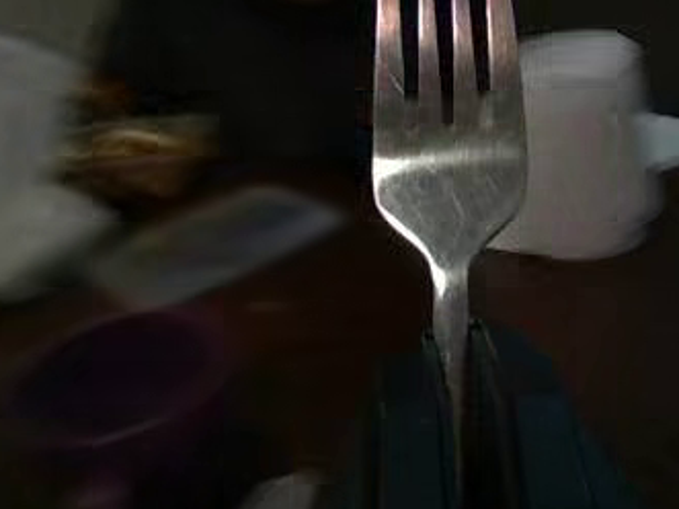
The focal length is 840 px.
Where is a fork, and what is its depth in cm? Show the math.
Position in the image: (448, 177)
Endpoints: (374, 178), (526, 178)
Apparent span = 526 − 374 = 152 px
Actual span ≈ 2.2 cm
Distance from the camera = focal length × actual span / apparent span = 840 × 2.2 / 152 = 12.2 cm
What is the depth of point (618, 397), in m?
0.370
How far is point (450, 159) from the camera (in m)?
0.121
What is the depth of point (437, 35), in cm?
13.2
